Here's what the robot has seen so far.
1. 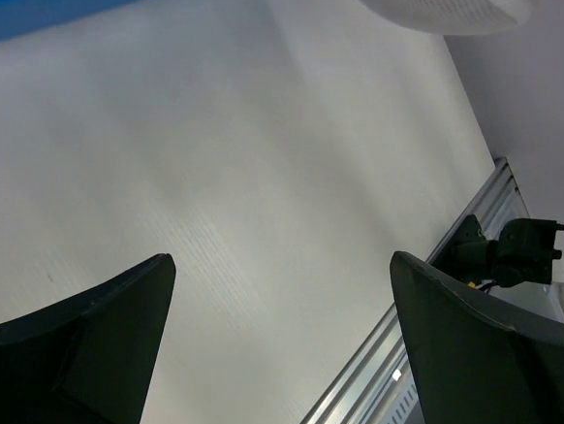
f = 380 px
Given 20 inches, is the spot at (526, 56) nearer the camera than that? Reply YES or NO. NO
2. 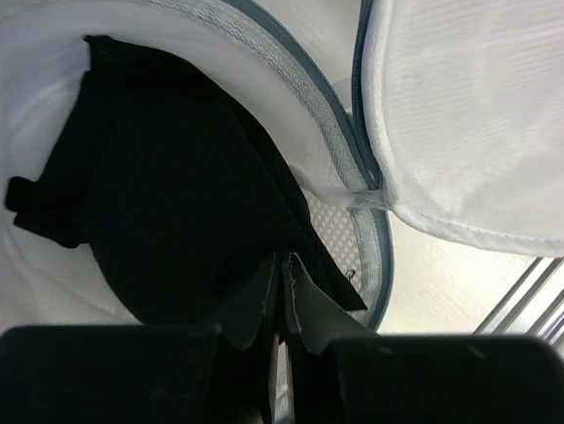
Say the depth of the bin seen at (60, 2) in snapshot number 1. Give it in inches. roughly 10.1 inches
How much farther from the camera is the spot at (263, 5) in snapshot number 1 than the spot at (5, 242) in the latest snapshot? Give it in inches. 9.4 inches
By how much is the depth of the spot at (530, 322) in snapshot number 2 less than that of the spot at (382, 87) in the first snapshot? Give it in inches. 9.5 inches
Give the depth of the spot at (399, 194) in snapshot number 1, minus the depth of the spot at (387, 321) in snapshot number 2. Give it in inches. 10.7 inches
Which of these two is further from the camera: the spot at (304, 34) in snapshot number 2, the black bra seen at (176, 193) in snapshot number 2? the spot at (304, 34) in snapshot number 2
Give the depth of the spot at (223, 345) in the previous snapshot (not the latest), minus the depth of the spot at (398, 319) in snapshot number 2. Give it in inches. 2.8 inches
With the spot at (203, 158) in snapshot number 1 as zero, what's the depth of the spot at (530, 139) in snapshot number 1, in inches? roughly 14.2 inches
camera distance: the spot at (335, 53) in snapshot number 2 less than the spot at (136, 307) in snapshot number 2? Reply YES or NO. NO
